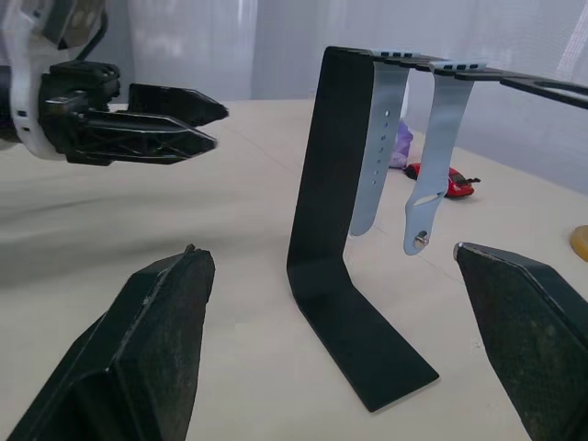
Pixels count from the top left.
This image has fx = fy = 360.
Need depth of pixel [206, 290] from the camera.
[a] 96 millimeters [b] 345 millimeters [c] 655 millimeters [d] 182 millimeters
[a]
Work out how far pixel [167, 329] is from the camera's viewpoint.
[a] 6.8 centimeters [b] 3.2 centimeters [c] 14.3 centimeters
[a]
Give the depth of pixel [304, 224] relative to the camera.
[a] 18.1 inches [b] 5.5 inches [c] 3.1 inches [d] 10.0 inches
[d]
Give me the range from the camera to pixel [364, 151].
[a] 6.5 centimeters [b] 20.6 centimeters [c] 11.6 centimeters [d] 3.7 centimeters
[b]
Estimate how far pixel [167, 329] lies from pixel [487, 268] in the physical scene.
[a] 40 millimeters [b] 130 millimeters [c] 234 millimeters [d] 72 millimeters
[d]
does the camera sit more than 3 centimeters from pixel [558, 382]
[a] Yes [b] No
[a]
